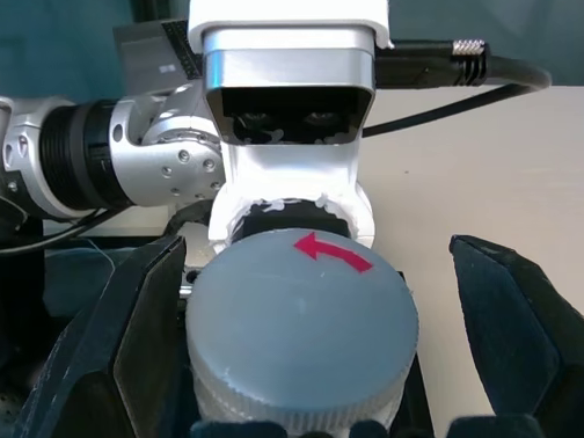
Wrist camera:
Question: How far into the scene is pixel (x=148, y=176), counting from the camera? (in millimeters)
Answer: approx. 219 millimeters

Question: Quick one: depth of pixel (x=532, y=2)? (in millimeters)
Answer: approx. 1174 millimeters

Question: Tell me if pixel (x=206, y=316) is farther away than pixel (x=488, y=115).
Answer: no

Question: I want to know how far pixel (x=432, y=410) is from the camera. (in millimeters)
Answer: approx. 284 millimeters

